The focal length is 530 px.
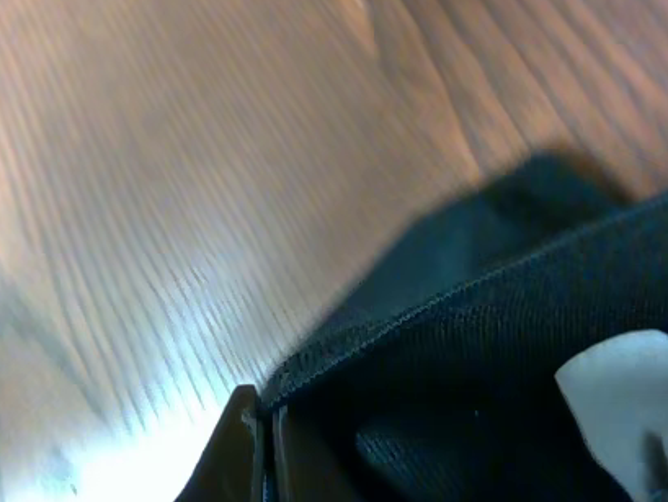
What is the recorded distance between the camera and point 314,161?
218mm

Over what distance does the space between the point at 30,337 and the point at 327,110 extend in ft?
0.575

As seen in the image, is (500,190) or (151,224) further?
(151,224)

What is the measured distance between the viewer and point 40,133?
0.813 ft

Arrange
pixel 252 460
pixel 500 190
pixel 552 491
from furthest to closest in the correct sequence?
1. pixel 500 190
2. pixel 552 491
3. pixel 252 460

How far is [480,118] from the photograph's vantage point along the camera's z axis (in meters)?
0.207

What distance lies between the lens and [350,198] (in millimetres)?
214

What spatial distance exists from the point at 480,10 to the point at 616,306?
120 mm

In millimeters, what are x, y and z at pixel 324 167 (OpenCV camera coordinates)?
(-5, -34, 217)

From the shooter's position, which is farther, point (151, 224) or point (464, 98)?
point (151, 224)

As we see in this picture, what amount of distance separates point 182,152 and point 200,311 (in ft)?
0.234

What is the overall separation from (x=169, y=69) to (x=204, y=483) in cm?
21.7

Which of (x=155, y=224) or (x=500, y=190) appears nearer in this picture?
(x=500, y=190)

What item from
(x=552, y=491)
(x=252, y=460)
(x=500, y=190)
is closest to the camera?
(x=252, y=460)

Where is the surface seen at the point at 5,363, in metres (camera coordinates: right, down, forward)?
(-0.160, 0.055, 0.241)

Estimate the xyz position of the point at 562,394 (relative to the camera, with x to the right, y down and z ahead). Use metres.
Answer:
(0.072, 0.046, 0.181)

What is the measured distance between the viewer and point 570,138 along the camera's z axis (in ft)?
0.657

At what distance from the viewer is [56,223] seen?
0.792ft

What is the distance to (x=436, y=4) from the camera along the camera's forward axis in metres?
0.214

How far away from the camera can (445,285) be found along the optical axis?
0.203 m

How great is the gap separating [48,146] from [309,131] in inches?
5.29

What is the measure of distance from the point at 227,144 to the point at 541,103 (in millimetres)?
124

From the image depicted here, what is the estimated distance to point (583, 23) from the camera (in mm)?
203
